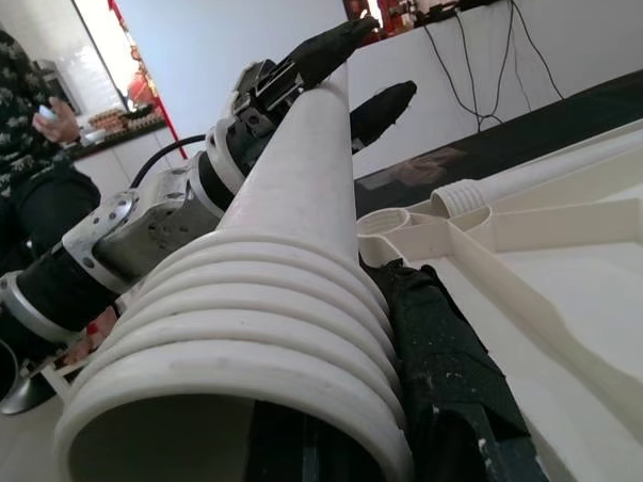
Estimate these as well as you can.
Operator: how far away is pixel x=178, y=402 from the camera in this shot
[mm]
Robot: Maybe 81 mm.
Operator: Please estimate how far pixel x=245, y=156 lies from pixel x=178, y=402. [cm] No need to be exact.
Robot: I get 19 cm.
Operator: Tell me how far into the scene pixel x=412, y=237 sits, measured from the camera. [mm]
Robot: 325 mm or so.
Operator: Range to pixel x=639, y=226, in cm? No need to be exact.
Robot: Roughly 25 cm.
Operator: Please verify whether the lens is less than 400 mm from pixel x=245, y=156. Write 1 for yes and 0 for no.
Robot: 1
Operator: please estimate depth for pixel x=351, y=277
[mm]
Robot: About 70 mm.
